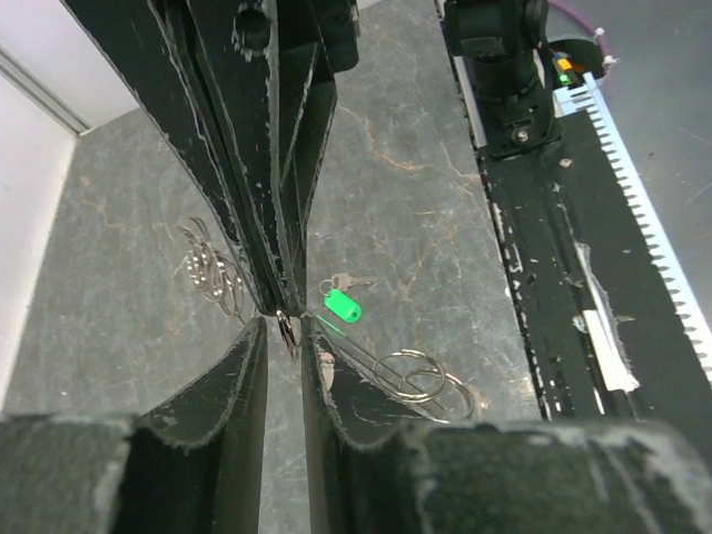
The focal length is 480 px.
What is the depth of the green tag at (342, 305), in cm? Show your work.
Actual size ~ 4.5 cm
Endpoints: (327, 293), (358, 318)
Size in pixels = sqrt((358 - 327)**2 + (318 - 293)**2) = 40 px
Depth = focal length * actual size / size in pixels = 480 * 4.5 / 40 = 54.0 cm
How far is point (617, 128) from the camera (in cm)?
47.6
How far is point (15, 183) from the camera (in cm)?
84.3
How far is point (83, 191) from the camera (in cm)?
86.3
